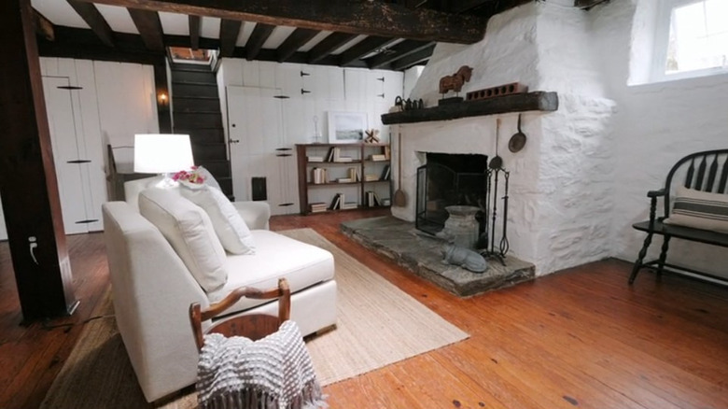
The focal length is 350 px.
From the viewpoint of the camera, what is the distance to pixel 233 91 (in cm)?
509

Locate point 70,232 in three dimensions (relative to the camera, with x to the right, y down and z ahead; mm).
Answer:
(-3668, 356, 4402)

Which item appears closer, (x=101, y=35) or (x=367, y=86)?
(x=101, y=35)

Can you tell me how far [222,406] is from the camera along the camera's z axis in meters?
1.09

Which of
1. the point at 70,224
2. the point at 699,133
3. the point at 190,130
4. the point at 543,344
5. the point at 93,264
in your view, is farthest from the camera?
the point at 190,130

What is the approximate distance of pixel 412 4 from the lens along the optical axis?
2955 millimetres

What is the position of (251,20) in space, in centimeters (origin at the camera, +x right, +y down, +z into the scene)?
(-85, -139, 265)

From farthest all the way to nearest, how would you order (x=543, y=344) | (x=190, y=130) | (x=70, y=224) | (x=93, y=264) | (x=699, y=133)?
(x=190, y=130), (x=70, y=224), (x=93, y=264), (x=699, y=133), (x=543, y=344)

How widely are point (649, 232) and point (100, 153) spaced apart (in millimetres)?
5781

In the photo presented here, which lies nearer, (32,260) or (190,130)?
(32,260)

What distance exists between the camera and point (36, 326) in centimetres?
218

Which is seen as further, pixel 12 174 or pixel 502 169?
pixel 502 169

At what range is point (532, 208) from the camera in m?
2.88

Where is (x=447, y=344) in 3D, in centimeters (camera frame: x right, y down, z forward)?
(47, 78, 196)

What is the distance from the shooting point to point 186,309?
1.53m

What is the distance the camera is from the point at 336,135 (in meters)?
5.70

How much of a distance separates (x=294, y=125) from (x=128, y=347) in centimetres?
424

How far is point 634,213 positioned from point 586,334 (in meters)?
1.70

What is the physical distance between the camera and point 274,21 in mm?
2686

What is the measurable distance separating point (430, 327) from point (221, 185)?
13.1 feet

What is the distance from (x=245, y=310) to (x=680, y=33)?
3903mm

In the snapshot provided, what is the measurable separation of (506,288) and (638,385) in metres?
1.13

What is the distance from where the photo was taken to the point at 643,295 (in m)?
2.52
